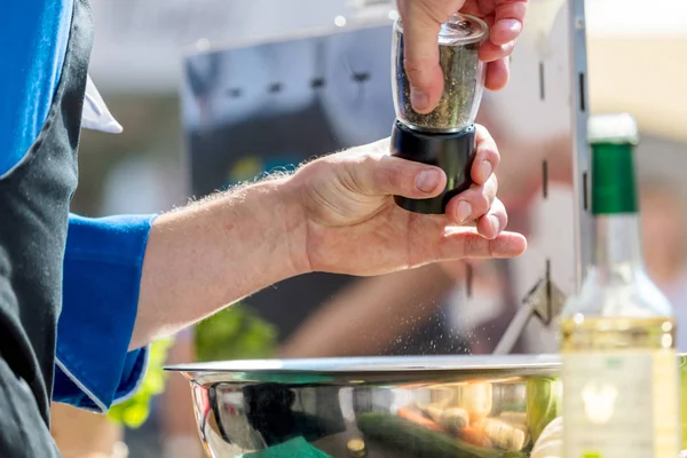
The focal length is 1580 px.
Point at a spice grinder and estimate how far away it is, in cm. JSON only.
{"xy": [450, 112], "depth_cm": 105.4}
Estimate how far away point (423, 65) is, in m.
1.007
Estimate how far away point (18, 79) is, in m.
0.997
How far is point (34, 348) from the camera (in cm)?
98.1
